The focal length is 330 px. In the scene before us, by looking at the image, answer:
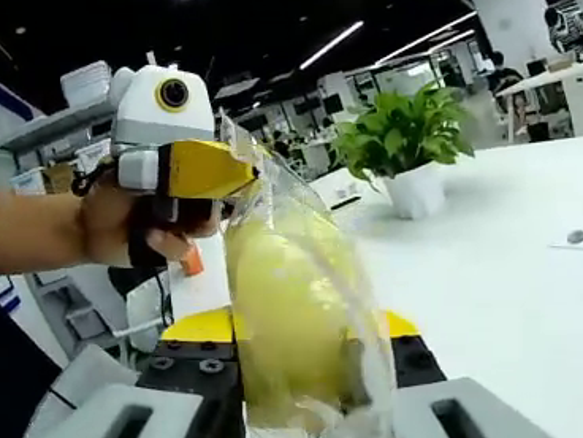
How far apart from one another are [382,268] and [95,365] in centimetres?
52.5

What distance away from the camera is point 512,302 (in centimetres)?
36.8

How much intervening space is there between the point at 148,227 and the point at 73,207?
0.098m

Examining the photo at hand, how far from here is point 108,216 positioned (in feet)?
0.765

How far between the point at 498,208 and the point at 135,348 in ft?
4.803

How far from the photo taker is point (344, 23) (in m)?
4.675

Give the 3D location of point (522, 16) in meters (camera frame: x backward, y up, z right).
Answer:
(-3.352, 2.768, 3.440)

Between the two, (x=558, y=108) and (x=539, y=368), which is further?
(x=558, y=108)

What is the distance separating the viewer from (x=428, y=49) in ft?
15.982

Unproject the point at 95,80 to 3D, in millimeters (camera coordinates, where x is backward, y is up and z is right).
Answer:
(-2073, 995, -1508)

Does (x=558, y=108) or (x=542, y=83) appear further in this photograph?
(x=558, y=108)

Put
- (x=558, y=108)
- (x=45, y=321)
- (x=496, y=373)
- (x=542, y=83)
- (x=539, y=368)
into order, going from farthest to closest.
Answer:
(x=558, y=108) > (x=542, y=83) > (x=45, y=321) > (x=496, y=373) > (x=539, y=368)

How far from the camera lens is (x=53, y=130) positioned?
207.9 cm

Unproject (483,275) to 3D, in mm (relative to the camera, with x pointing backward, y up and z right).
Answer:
(-460, -100, 299)

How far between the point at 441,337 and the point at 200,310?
572 millimetres

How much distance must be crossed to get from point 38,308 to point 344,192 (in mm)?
2420

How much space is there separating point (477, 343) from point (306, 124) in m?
5.760

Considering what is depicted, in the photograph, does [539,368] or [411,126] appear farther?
[411,126]

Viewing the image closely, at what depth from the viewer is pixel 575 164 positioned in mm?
597

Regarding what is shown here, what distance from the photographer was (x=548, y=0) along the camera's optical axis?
11.402 feet

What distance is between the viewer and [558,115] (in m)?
2.664

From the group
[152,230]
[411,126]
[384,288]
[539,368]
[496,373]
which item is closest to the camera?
[152,230]

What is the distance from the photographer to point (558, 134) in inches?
105.18
